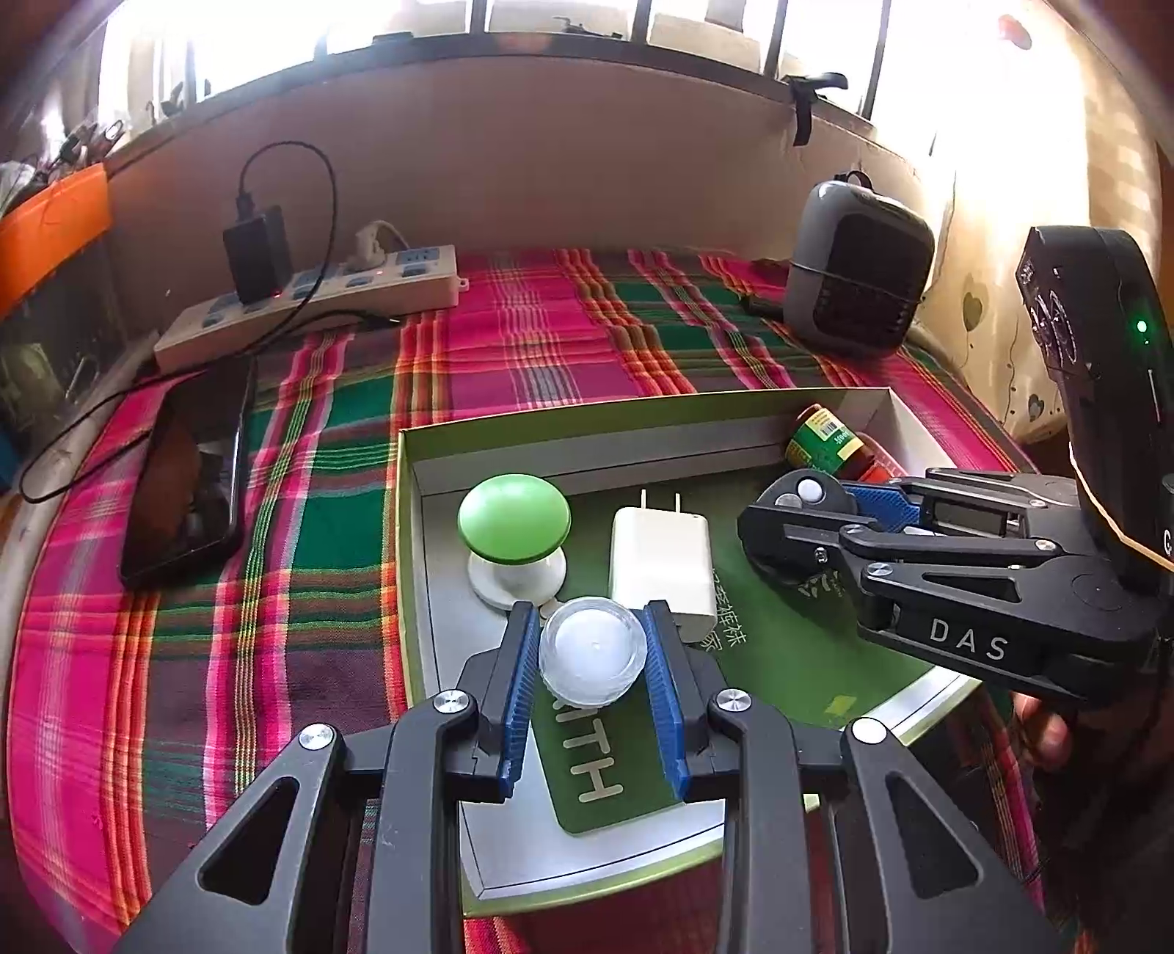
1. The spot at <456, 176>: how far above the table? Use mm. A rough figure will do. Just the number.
76
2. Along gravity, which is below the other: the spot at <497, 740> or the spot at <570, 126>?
spot at <497, 740>
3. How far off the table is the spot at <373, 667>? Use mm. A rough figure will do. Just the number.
0
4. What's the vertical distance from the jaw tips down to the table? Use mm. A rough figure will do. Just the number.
16
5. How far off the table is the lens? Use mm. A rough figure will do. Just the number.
137
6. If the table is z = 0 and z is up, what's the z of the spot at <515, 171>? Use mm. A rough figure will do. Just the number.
77
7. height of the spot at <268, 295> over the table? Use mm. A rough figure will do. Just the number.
25
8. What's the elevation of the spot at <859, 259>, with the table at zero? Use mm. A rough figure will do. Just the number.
82
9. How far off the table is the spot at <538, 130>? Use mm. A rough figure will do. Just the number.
118
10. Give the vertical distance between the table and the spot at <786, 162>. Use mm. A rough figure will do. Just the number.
127
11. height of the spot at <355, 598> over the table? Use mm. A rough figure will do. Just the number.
0
